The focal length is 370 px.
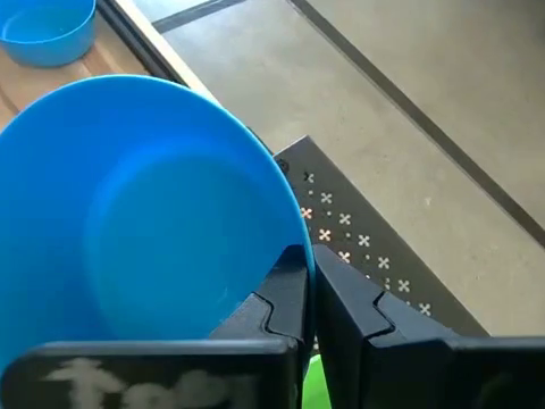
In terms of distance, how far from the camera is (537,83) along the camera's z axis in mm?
1805

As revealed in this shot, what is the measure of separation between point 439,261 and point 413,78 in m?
0.874

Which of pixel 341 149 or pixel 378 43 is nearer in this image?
pixel 341 149

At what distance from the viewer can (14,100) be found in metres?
0.380

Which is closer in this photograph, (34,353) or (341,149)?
(34,353)

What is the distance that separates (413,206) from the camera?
55.72 inches

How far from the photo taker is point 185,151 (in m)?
0.142

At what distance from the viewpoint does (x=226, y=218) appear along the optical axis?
145mm

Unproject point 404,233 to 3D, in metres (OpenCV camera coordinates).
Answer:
(0.491, 0.107, 1.359)

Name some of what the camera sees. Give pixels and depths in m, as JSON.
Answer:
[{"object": "held blue bowl", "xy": [123, 227], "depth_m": 0.151}]

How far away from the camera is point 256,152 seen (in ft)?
0.356

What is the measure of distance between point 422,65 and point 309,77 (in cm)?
58.9

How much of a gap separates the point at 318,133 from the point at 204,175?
4.552ft

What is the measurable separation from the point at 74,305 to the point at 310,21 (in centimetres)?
186.9

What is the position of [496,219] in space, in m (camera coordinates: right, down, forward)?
(0.897, 0.061, 1.449)

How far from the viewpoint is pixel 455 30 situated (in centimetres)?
188.6

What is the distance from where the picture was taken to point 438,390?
0.129 feet
